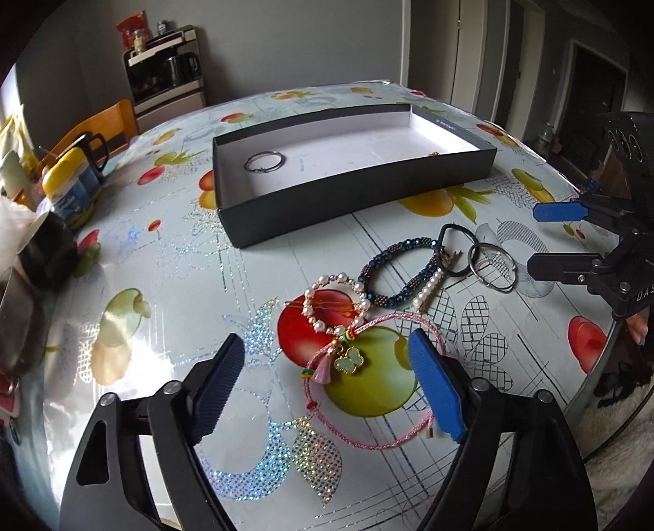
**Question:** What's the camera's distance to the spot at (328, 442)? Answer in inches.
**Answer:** 4.1

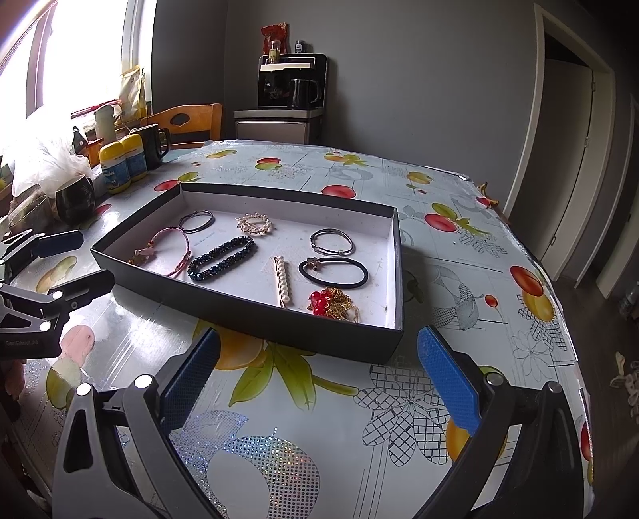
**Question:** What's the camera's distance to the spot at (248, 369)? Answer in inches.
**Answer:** 5.9

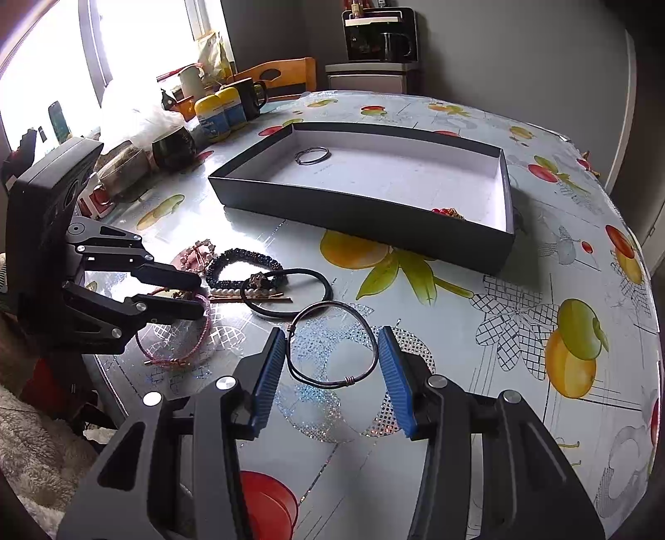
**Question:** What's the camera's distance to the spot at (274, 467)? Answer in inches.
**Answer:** 4.1

